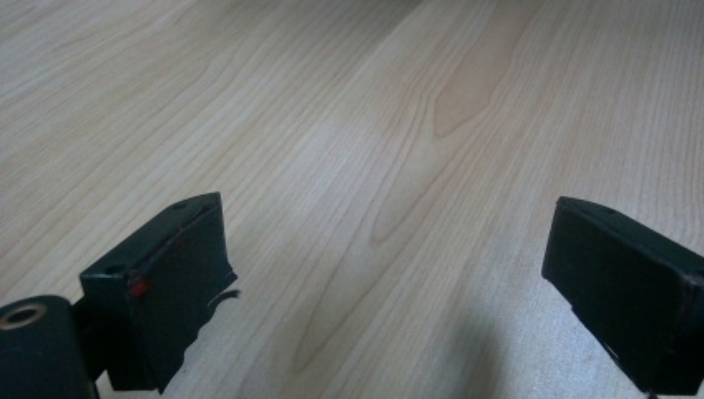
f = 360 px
Can you tell how far point (562, 162) is from the camera? Round it.
15 centimetres.
What distance separates point (32, 193) from the camera? Round it.
15 centimetres.
Say the depth of point (585, 193). Round it.
14 centimetres.
What distance is point (254, 220) from the camera at? Round it.
14 centimetres.
From this vantage point, how far off is point (502, 133)? Round it.
16 centimetres.
How far off is point (47, 231) from whoever took this picture? Round it.
14 centimetres.
